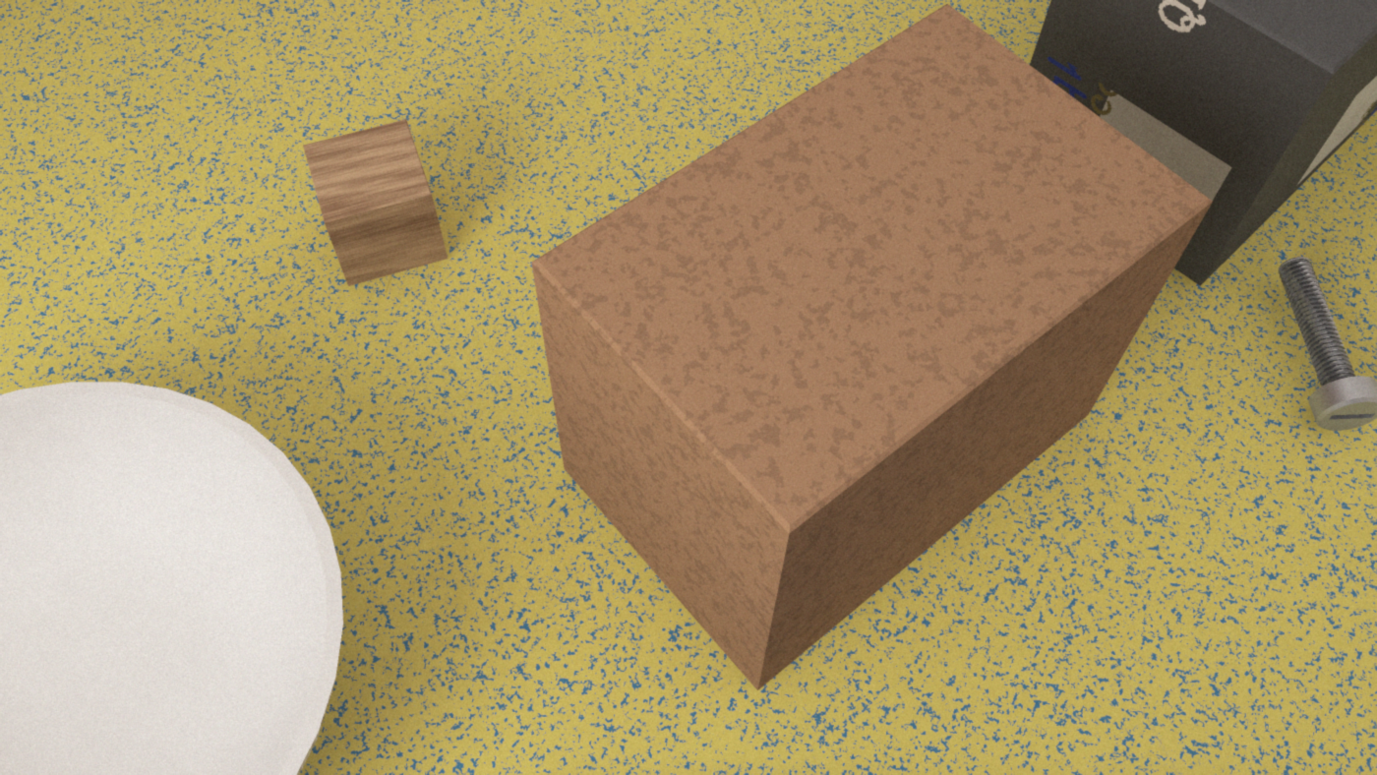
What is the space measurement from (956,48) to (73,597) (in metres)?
0.22

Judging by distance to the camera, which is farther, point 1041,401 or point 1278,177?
point 1278,177

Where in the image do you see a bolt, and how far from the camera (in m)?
(1327, 354), 0.295 m

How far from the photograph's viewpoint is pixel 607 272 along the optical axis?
8.52 inches

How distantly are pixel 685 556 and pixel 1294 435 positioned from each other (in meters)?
0.16

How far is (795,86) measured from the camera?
1.157 ft

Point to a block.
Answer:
(376, 202)

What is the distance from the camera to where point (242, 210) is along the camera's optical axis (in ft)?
1.07

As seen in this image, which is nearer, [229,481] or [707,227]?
[707,227]

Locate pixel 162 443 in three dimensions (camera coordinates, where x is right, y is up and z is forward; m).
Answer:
(-0.113, -0.012, 0.264)

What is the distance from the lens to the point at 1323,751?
10.05 inches

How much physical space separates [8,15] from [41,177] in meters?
0.07

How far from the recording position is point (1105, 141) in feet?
0.77

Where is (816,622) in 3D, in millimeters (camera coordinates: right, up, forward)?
(26, -48, 251)

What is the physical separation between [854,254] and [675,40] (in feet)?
0.55

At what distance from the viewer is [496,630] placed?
0.874 ft

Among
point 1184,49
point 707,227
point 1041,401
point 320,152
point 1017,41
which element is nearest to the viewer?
point 707,227

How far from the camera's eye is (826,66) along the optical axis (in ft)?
1.17

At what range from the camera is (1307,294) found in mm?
303
